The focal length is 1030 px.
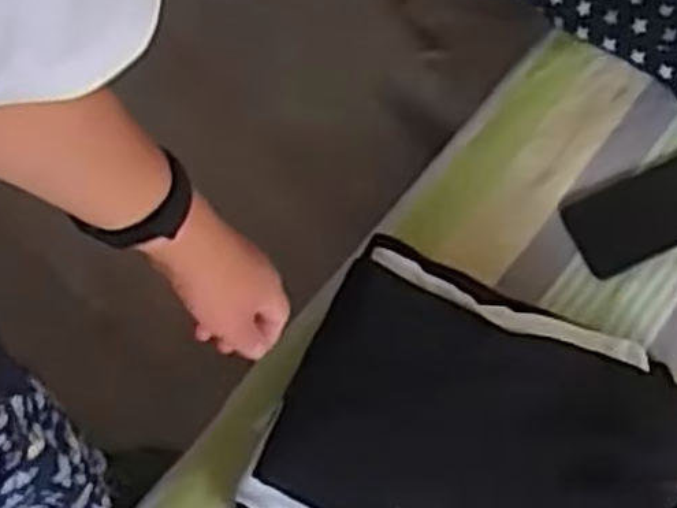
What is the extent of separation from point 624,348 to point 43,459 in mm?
465

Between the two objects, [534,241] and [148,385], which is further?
[148,385]

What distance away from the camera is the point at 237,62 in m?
1.442

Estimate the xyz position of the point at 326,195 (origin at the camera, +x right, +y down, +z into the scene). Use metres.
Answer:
(-0.018, -0.085, 1.466)

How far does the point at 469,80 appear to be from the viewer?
145.3cm

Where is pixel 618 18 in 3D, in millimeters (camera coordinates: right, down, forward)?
(281, -236, 1019)

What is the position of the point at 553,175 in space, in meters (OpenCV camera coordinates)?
(0.210, -0.077, 1.006)

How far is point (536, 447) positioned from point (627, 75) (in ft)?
1.426

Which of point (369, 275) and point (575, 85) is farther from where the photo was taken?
point (575, 85)

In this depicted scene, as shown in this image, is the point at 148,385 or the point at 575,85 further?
the point at 148,385

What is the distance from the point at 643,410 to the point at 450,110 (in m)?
0.741

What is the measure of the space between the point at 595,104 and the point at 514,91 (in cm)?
8.4

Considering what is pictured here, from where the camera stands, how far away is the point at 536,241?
100.2cm

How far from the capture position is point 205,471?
922mm

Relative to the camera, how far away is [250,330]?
2.279 feet

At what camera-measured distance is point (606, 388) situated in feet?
2.622

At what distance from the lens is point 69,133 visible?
485 millimetres

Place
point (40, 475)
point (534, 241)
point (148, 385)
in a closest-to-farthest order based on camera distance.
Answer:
point (40, 475), point (534, 241), point (148, 385)

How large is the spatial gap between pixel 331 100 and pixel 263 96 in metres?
0.099

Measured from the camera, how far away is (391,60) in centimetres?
146.5

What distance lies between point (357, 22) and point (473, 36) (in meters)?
0.169

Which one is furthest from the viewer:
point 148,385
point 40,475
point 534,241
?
point 148,385

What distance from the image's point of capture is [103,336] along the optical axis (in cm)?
137.2
